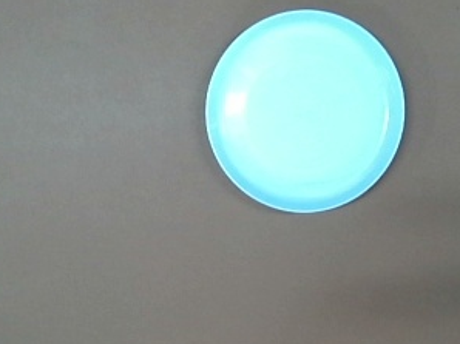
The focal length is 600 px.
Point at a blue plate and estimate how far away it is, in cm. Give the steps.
Pixel: (303, 97)
Endpoints: (304, 11), (304, 212)
Span in pixels = 212 − 11 = 201 px
Real span ≈ 18.5 cm
Depth = focal length × real span ÷ span in pixels = 600 × 18.5 ÷ 201 = 55.2 cm
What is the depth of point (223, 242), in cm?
60.3
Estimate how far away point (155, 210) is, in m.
0.60
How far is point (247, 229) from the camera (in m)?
0.60
